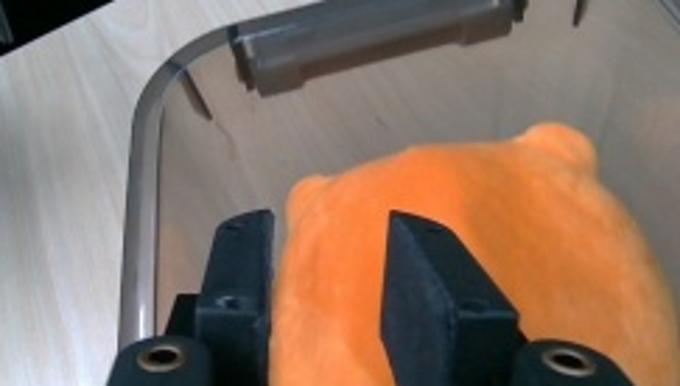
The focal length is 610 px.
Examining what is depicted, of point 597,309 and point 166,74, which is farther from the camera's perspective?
point 166,74

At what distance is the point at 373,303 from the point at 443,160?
0.176 feet

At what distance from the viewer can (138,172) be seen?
0.569 feet

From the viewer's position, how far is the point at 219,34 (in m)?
0.204

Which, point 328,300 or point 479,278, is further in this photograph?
point 328,300

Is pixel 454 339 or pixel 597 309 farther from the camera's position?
pixel 597 309

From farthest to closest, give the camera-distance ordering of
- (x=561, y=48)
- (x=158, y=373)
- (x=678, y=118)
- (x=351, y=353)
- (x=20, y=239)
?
(x=20, y=239)
(x=561, y=48)
(x=678, y=118)
(x=351, y=353)
(x=158, y=373)

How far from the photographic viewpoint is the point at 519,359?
72 mm

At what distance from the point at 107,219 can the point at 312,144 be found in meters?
0.156

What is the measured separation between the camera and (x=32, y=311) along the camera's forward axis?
11.94 inches

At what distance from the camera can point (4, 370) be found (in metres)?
0.286

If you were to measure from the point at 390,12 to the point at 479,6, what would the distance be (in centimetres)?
3.0

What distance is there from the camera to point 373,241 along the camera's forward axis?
182 millimetres

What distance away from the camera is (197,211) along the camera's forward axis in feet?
0.638

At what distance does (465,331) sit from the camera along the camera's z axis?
0.075 metres

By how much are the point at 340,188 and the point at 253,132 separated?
1.74 inches

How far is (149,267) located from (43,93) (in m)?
0.310

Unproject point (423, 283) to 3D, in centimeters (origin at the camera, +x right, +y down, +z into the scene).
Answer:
(1.2, 1.3, 8.7)

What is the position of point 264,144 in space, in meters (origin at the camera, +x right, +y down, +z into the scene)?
(-0.029, -0.019, 0.232)

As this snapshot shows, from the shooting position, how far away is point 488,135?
0.837 feet

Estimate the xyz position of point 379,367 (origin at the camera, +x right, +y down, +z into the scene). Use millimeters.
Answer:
(10, 44, 154)

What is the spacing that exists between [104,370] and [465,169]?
198 millimetres

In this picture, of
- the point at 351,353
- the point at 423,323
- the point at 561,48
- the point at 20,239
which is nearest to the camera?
the point at 423,323
